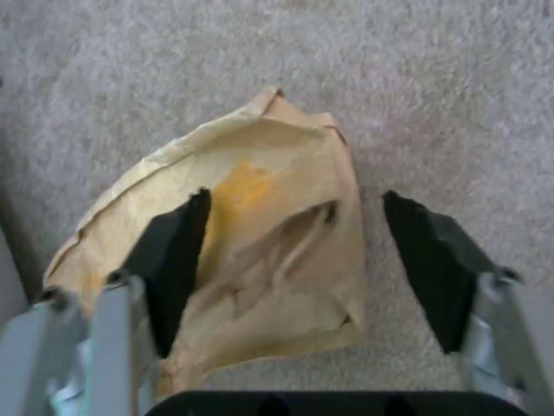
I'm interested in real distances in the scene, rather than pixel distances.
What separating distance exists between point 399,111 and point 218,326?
0.424 ft

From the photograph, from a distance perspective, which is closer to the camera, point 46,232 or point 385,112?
point 385,112

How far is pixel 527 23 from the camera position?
0.470ft

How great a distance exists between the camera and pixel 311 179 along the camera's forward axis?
122 millimetres

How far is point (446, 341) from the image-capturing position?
87mm

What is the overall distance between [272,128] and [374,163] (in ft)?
0.223

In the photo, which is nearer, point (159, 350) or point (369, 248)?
point (159, 350)

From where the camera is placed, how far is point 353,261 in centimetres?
12.6

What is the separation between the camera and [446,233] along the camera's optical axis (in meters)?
0.093

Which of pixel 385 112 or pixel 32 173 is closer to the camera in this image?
pixel 385 112

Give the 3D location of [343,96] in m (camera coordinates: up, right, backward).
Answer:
(0.049, 0.038, -0.160)

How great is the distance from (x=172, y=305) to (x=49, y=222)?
167 millimetres

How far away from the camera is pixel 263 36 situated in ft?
0.551

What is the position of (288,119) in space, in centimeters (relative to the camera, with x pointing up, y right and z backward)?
(2.9, 0.5, -12.1)

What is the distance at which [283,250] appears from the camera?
4.92 inches

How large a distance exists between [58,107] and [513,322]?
0.843 ft

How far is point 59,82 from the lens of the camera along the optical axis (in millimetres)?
194

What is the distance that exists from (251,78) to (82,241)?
0.387 feet

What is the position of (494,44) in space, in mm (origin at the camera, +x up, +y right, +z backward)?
(65, 115, -146)

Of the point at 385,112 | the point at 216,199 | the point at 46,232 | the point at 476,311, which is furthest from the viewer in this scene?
the point at 46,232

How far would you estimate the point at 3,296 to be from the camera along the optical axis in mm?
159

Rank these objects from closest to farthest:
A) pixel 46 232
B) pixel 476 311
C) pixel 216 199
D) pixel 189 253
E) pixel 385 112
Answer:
pixel 476 311, pixel 189 253, pixel 216 199, pixel 385 112, pixel 46 232

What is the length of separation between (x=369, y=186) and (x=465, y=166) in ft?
0.166
